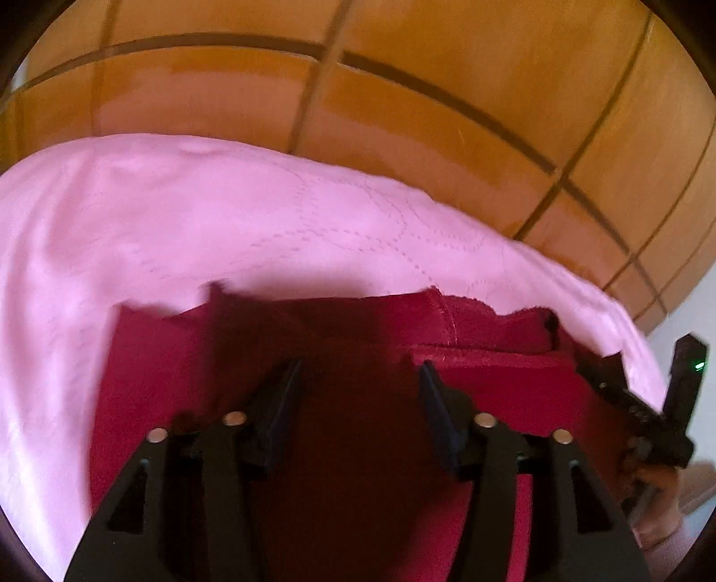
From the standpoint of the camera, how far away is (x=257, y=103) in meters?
0.276

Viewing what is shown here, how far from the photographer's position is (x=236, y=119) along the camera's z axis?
0.290m

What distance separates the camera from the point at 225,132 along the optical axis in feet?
0.989

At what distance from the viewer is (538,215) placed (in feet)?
1.280

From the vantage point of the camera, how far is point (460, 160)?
33.6 cm

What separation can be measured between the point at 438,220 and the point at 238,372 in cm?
25.4

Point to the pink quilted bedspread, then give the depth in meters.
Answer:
(179, 223), 0.161 meters

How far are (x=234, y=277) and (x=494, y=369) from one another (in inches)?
6.67

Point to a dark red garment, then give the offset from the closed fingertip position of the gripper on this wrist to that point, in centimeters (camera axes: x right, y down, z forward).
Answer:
[492, 385], offset (8.0, 1.7, 0.8)

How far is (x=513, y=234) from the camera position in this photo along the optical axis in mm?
426

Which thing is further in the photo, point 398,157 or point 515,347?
point 398,157

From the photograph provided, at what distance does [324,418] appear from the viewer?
10.5 cm

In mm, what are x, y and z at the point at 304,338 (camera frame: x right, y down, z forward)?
(-24, 20, 130)

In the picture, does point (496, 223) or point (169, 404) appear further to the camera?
point (496, 223)

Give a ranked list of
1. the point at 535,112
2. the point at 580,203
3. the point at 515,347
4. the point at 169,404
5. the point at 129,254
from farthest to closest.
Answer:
the point at 580,203 > the point at 535,112 > the point at 515,347 > the point at 129,254 > the point at 169,404

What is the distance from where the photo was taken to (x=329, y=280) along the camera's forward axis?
18.4 centimetres

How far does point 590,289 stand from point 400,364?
516mm

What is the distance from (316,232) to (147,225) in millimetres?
130

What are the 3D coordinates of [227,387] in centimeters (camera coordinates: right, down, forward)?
(-5.1, 3.6, 9.7)
